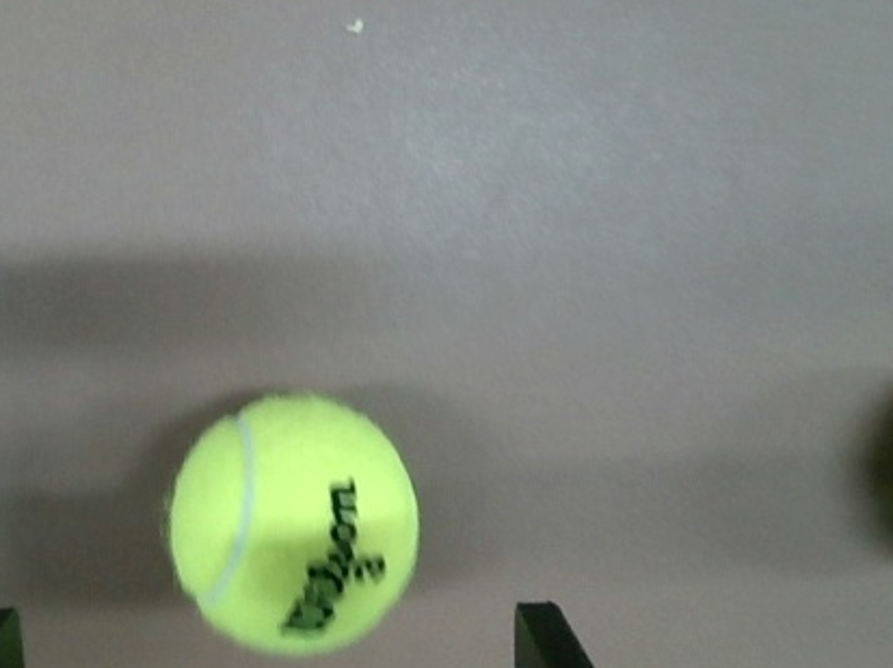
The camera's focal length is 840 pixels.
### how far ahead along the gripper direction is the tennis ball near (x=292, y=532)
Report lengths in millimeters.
32 millimeters from the fingertips.

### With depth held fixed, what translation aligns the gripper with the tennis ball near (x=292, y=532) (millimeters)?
Jog 4 millimeters right and 6 millimeters up.

